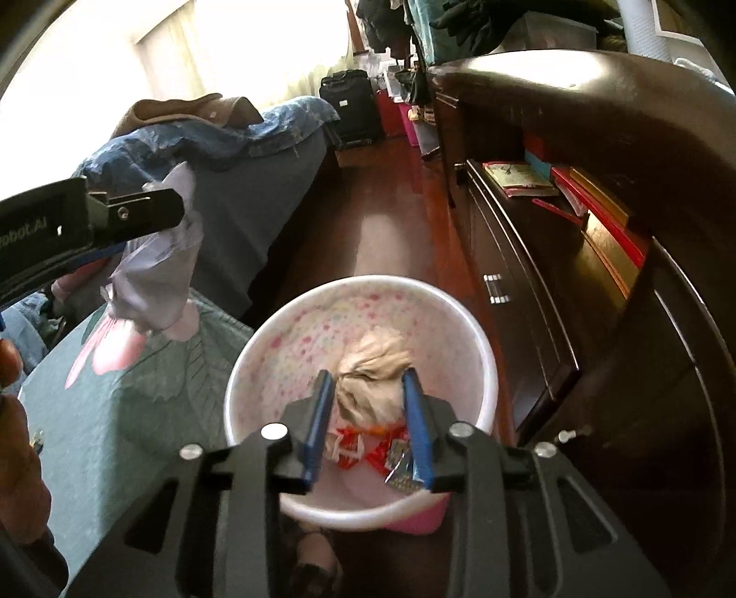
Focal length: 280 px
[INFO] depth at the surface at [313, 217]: 56.4 in.
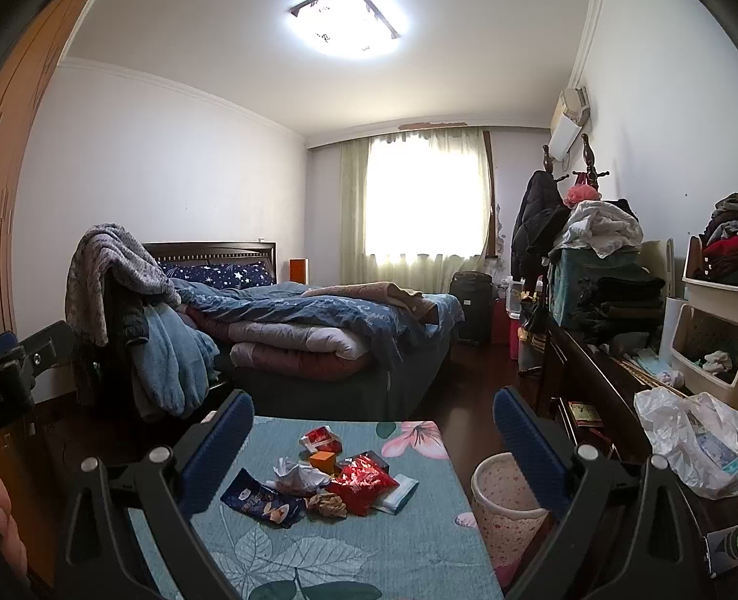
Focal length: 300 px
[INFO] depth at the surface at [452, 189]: 123.6 in.
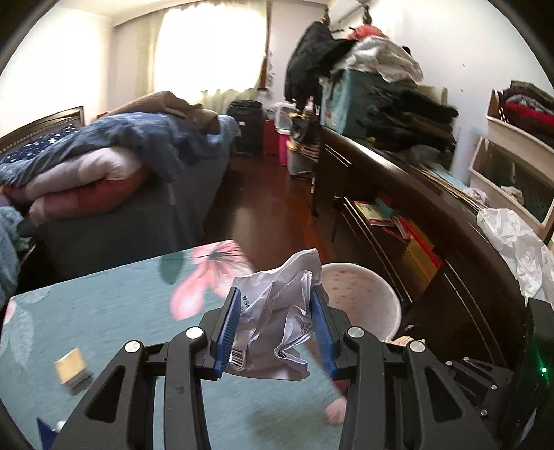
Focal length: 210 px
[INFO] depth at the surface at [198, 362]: 2.4 in.
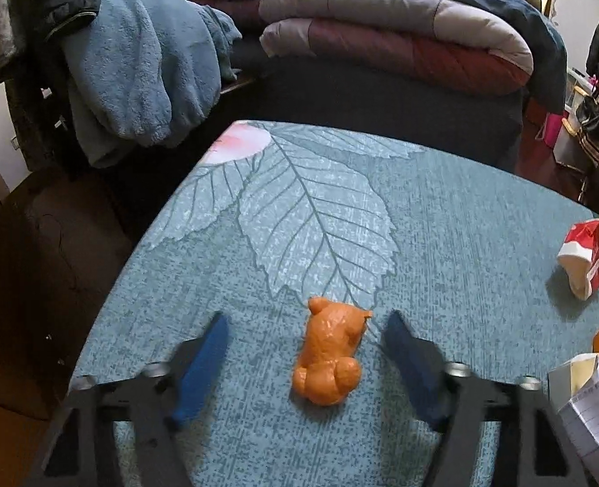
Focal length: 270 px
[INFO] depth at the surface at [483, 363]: 4.1 in.
